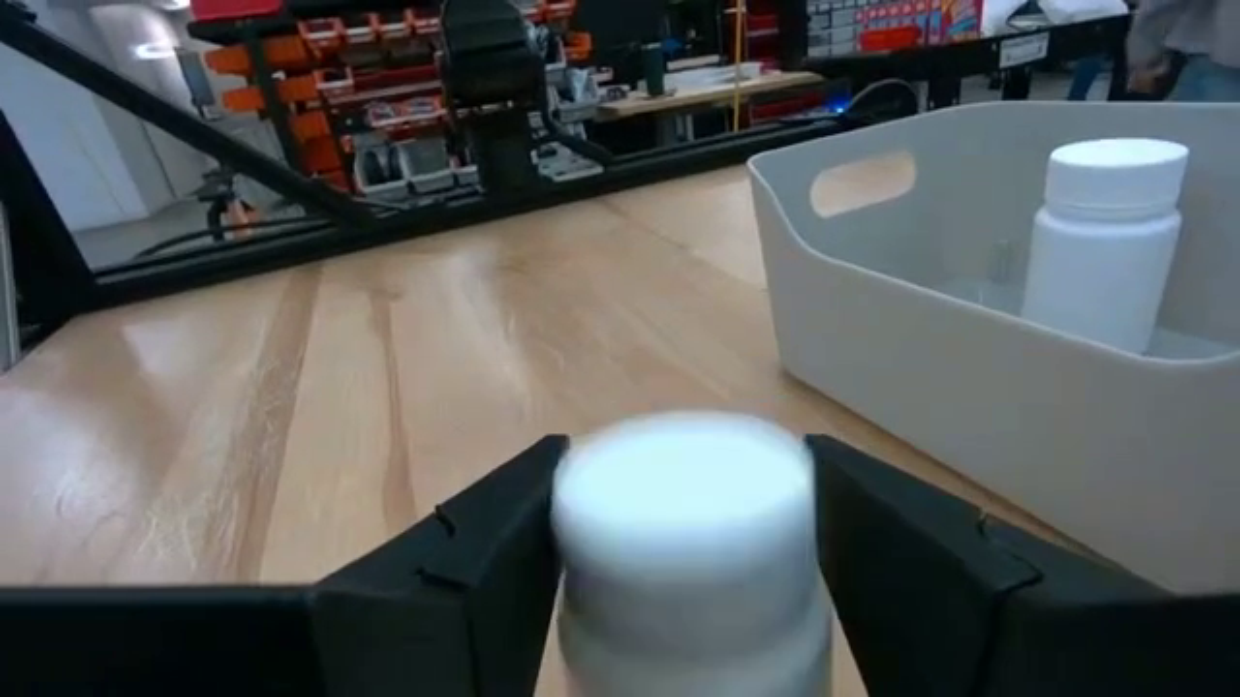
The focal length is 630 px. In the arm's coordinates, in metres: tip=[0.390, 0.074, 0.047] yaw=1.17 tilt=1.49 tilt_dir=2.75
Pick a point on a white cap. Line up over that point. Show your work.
White cap: at (682, 508)
Where the gripper would land: below the picture
Offset right in the picture ≈ -0.001 m
Offset up in the picture ≈ -0.029 m, ignoring height (the point only appears above the landing spot because of the viewpoint)
Picture right, in the arm's axes = (cos(yaw), sin(yaw)) = (cos(1.17), sin(1.17)) = (0.390, 0.921)
Picture up, in the arm's axes = (-sin(yaw), cos(yaw)) = (-0.921, 0.390)
Move = offset right × picture right + offset up × picture up = -0.001 × (0.390, 0.921) + (-0.029) × (-0.921, 0.390) = (0.026, -0.012) m
Goal = tip + move = (0.390, 0.074) + (0.026, -0.012) = (0.416, 0.062) m
Length of the move = √(0.026² + (-0.012)²) = 0.029 m
Lined up before moving (within 0.02 m)? 0.029 ≥ 0.02, so no
